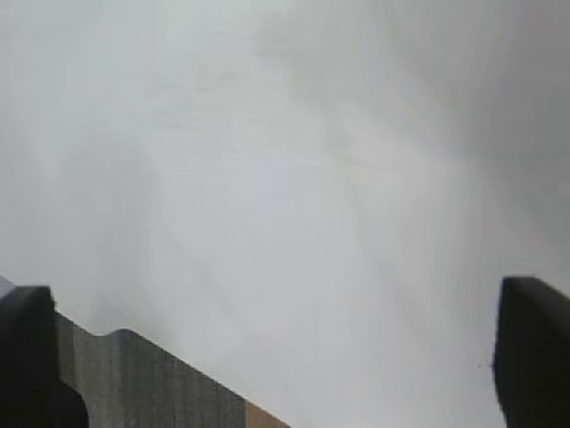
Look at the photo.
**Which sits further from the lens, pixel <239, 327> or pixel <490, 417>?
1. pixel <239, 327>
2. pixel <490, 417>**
1. pixel <239, 327>

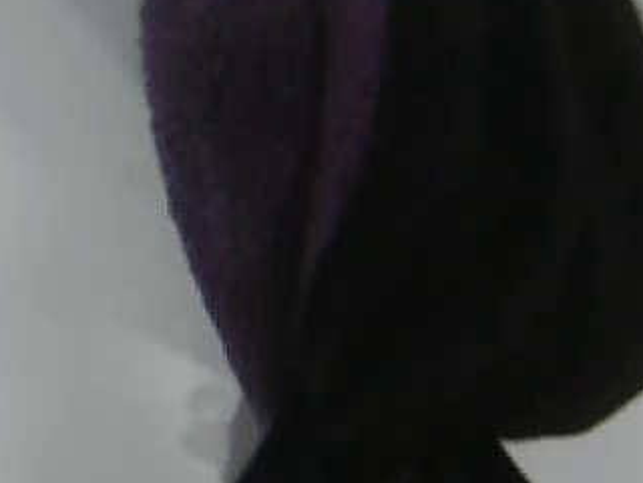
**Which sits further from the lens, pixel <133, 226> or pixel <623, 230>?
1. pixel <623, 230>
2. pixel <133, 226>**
2. pixel <133, 226>

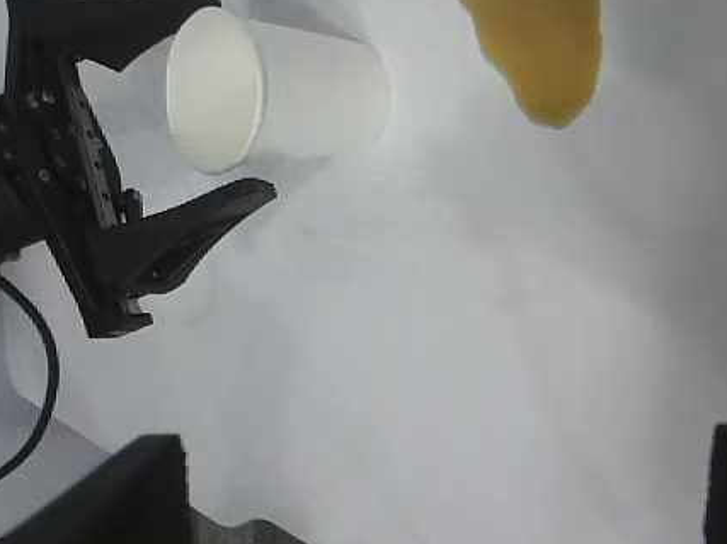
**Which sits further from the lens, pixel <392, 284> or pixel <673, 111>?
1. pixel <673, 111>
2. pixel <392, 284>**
2. pixel <392, 284>

